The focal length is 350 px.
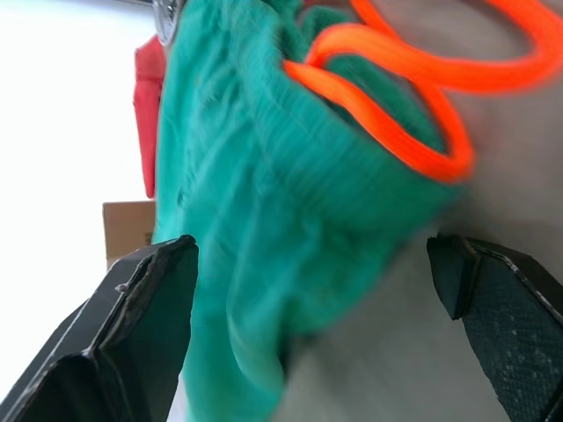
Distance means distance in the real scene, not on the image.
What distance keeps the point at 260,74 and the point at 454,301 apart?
79mm

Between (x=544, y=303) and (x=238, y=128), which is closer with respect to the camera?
(x=544, y=303)

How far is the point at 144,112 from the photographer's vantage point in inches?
19.11

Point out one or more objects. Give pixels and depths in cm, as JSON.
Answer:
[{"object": "neon orange drawstring", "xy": [413, 105], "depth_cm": 8.3}]

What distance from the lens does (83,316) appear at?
0.201 ft

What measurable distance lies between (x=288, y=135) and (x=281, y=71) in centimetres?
1.8

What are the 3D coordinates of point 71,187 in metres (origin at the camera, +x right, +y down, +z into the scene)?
(-0.497, -0.051, 0.811)

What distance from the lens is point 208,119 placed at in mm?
132

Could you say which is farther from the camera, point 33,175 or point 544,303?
point 33,175

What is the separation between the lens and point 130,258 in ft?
0.25

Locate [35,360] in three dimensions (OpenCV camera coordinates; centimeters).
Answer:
(-4.0, 2.5, 5.6)

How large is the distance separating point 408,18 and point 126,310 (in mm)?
100

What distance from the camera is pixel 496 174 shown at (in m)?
0.09

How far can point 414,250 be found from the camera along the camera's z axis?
0.310 ft

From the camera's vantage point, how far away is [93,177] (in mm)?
820

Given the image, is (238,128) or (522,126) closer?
(522,126)

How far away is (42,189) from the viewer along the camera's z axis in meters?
0.80
